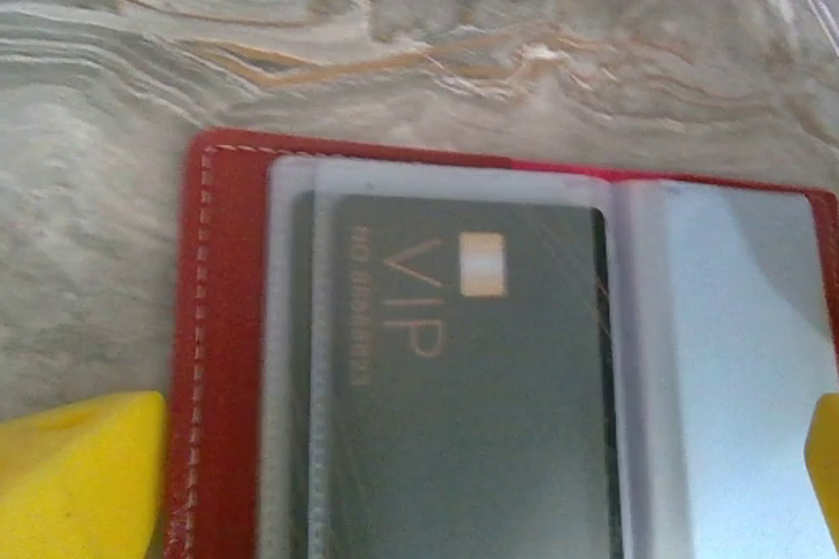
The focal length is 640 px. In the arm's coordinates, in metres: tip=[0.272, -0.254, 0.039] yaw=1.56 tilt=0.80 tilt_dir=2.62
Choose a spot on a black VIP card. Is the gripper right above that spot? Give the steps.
Black VIP card: pixel (459, 403)
Where the gripper would land: (451, 419)
Offset right in the image ≈ 0.001 m
Offset up in the image ≈ 0.002 m
Image right, in the arm's axes = (cos(yaw), sin(yaw)) = (cos(1.56), sin(1.56)) = (0.011, 1.000)
Image up, in the arm's axes = (-sin(yaw), cos(yaw)) = (-1.000, 0.011)
Move = offset right × image right + offset up × image up = 0.001 × (0.011, 1.000) + 0.002 × (-1.000, 0.011) = (-0.002, 0.001) m
Goal = tip + move = (0.272, -0.254) + (-0.002, 0.001) = (0.270, -0.253) m
Length of the move = √((-0.002)² + 0.001²) = 0.002 m
Lined up (within 0.02 m)? 0.002 < 0.02, so yes
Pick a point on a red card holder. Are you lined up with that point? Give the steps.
Red card holder: pixel (716, 320)
Where the gripper would land: (451, 419)
Offset right in the image ≈ 0.062 m
Offset up in the image ≈ 0.017 m
Image right, in the arm's axes = (cos(yaw), sin(yaw)) = (cos(1.56), sin(1.56)) = (0.011, 1.000)
Image up, in the arm's axes = (-sin(yaw), cos(yaw)) = (-1.000, 0.011)
Move = offset right × image right + offset up × image up = 0.062 × (0.011, 1.000) + 0.017 × (-1.000, 0.011) = (-0.016, 0.062) m
Goal = tip + move = (0.272, -0.254) + (-0.016, 0.062) = (0.256, -0.192) m
Length of the move = √((-0.016)² + 0.062²) = 0.064 m
Lined up (within 0.02 m)? 0.064 ≥ 0.02, so no
